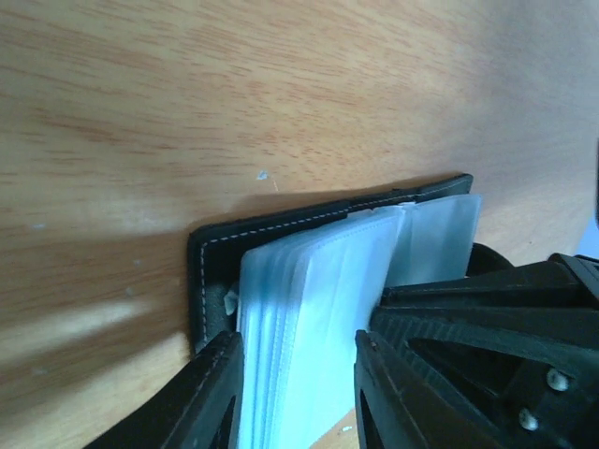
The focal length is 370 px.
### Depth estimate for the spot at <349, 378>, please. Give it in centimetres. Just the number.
15.2

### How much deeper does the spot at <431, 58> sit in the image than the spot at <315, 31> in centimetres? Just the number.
3.9

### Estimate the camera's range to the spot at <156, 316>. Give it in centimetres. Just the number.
9.3

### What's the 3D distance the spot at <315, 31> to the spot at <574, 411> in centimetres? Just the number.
14.4

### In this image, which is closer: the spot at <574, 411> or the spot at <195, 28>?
spot at <195, 28>

